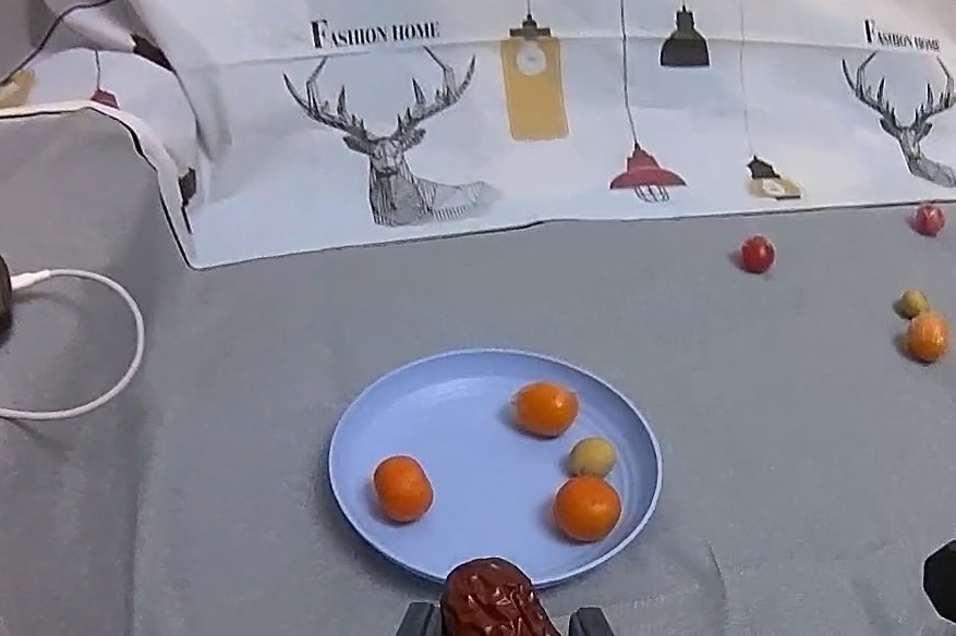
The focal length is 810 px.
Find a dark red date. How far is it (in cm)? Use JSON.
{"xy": [505, 634], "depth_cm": 13.9}
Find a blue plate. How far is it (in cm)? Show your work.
Pixel: (426, 394)
Endpoints: (327, 458), (662, 476)
Apparent size = √((662 − 327)² + (476 − 458)²) = 335 px
True size ≈ 19.8 cm
Depth = focal length × true size ÷ apparent size = 810 × 19.8 ÷ 335 = 47.9 cm
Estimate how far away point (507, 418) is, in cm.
52.2
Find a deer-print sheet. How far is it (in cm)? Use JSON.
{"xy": [644, 106], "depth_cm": 78.5}
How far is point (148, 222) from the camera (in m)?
0.55
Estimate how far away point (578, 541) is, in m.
0.45
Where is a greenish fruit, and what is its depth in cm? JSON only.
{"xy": [911, 302], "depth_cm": 63.4}
